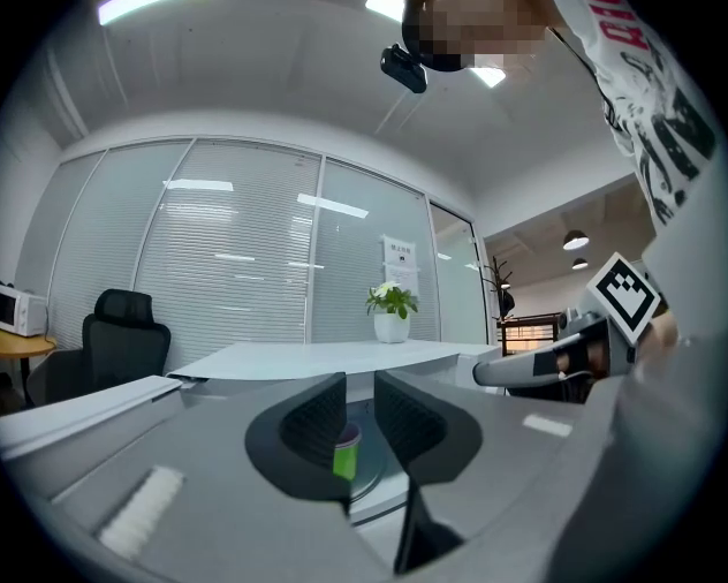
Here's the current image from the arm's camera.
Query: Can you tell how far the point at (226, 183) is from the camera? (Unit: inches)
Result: Approximately 32.1 inches.
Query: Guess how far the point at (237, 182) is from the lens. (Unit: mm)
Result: Roughly 850 millimeters.
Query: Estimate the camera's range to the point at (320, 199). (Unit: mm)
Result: Maybe 1097 millimeters.
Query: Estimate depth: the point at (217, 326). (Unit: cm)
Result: That's 72.2 centimeters.
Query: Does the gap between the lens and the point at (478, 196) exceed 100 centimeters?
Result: yes
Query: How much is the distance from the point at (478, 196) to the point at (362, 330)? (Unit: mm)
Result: ~2600 millimeters
